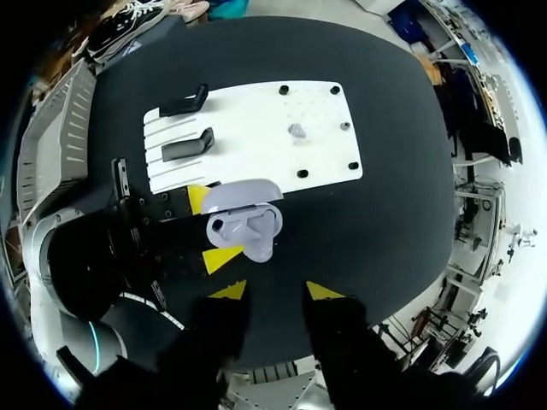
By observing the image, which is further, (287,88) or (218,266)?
(287,88)

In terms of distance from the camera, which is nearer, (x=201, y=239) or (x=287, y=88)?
(x=201, y=239)

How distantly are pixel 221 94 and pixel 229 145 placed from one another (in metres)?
0.077

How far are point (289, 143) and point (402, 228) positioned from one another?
0.880ft

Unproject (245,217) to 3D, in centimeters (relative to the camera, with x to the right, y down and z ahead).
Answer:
(-1.9, 0.2, 10.9)

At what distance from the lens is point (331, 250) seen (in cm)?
26.5

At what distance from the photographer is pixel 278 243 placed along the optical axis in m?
0.247

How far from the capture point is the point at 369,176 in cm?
25.7

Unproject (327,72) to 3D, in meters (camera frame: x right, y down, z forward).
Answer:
(0.082, -0.232, 0.218)

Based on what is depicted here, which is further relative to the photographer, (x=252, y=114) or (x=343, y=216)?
(x=343, y=216)

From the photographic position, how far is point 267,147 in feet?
0.709

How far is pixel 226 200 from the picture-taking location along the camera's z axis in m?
0.096

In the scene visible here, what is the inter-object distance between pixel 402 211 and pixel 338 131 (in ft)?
0.642

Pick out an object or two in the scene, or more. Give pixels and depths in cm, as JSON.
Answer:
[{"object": "earbud", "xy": [297, 130], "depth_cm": 18.7}, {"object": "white board", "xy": [257, 137], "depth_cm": 21.2}, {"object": "open case", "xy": [244, 224], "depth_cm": 11.0}]

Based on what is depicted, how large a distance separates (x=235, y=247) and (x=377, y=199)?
24.9 cm

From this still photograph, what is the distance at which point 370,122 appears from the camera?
244 mm

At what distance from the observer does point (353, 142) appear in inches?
9.30

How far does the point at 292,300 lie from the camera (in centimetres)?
26.8
